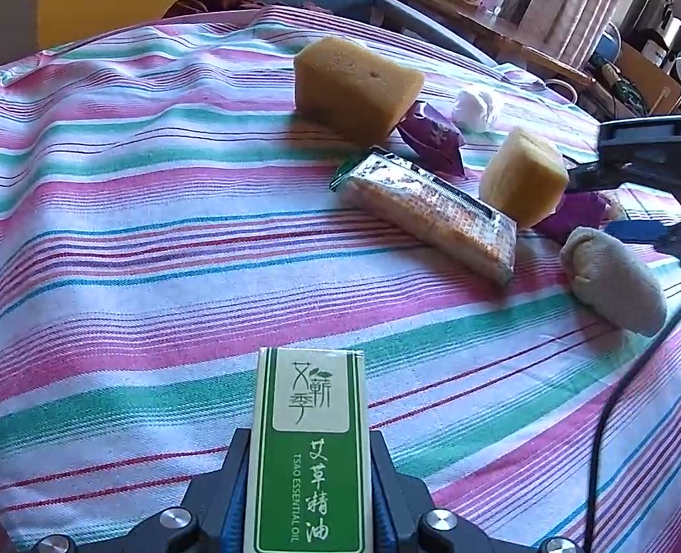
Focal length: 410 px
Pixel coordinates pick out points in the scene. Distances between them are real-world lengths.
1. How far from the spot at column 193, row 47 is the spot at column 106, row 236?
around 25.4 cm
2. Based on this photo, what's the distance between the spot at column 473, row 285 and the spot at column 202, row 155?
around 16.2 cm
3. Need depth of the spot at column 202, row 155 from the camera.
around 21.2 cm
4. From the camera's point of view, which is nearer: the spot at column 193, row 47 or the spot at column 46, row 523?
the spot at column 46, row 523
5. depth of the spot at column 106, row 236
around 15.7 cm
